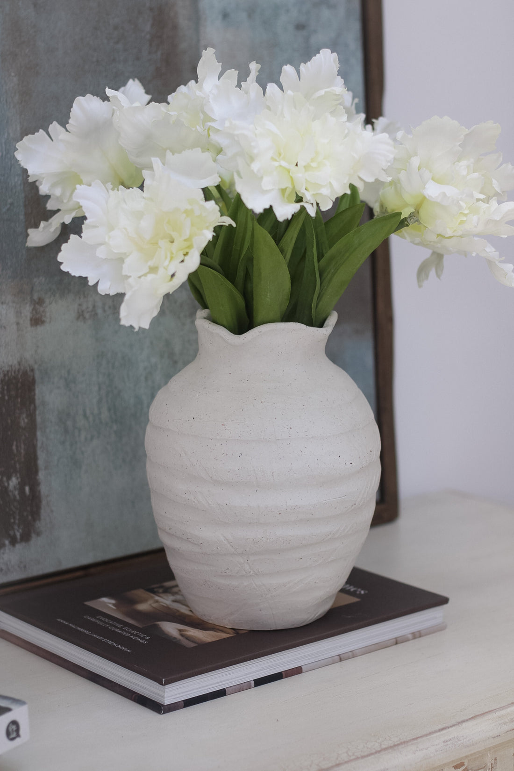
1. Please work out how wide the ridged ceramic vase near (261,475) is. [mm] Tell me briefly.
200mm wide.
2. For my lab report, what is the width of the green leaf near (349,260), in mm? Tell me briefly.
It's about 29mm across.
3. Determine whether the white flower near (145,233) is narrower than 88mm.
no
4. Measure the vase neck near (263,345) for me, longest side. [mm] Tell me briefly.
Probably 110mm.
5. Measure the straight-line distance from the ridged ceramic vase near (261,475) to the green leaf near (349,260). [mm] Tell me briefly.
My estimate is 201mm.
6. What distance separates the scalloped vase rim near (263,328) from the white flower near (145,233), in mm? Tell me briefly.
It's about 156mm.
